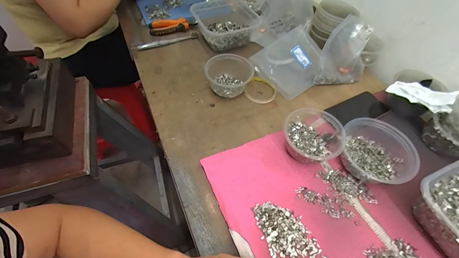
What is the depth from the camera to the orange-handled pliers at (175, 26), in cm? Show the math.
Edges: (149, 29), (197, 23)
Actual span across the line of sight ≈ 15.0 cm
Apparent span = sqrt((197 - 149)^2 + (29 - 23)^2) = 48 px
Focal length ≈ 230 px
Depth = focal length * actual span / apparent span = 230 * 15.0 / 48 = 71.9 cm
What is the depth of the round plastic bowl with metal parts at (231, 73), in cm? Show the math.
Edges: (204, 72), (254, 72)
Actual span across the line of sight ≈ 12.4 cm
Apparent span = 254 - 204 = 50 px
Depth = focal length * actual span / apparent span = 230 * 12.4 / 50 = 57.0 cm
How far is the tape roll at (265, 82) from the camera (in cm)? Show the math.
Edges: (249, 82), (275, 98)
Actual span across the line of sight ≈ 7.7 cm
Apparent span = sqrt((275 - 249)^2 + (98 - 82)^2) = 31 px
Depth = focal length * actual span / apparent span = 230 * 7.7 / 31 = 57.1 cm
